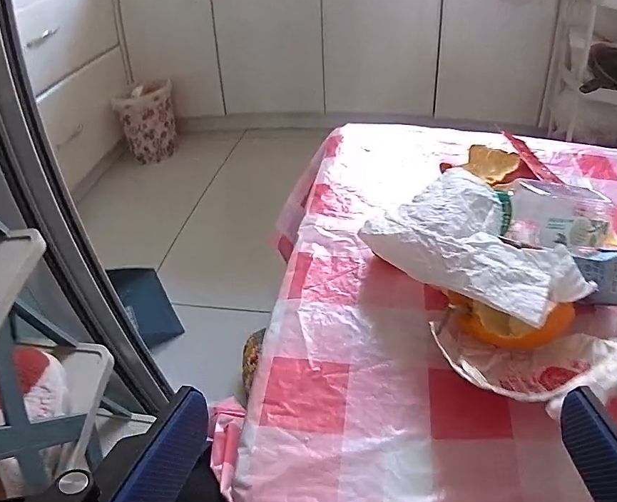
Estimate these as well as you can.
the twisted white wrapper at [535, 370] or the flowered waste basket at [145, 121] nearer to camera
the twisted white wrapper
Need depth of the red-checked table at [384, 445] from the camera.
0.253 m
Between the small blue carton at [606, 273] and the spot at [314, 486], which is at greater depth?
the small blue carton at [606, 273]
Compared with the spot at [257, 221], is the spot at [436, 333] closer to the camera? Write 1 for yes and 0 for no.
1
